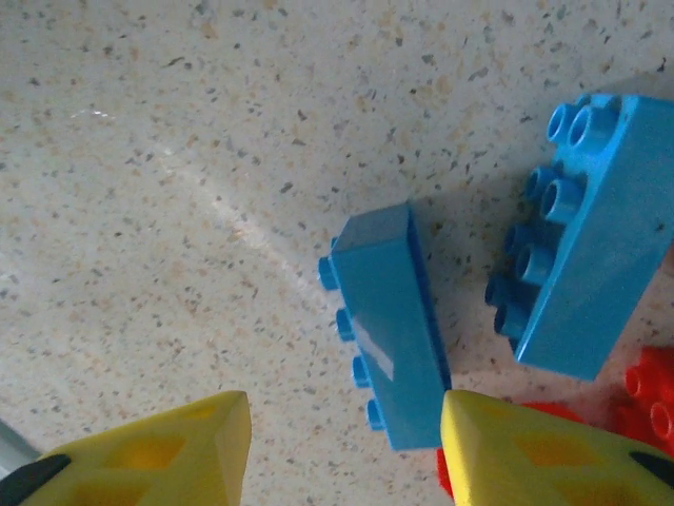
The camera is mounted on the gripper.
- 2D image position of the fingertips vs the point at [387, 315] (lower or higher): Lower
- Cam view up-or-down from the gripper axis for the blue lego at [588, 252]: Up
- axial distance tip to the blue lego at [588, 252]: 1 cm
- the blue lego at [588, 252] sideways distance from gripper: 5 cm to the right
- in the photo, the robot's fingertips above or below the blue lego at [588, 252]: Below
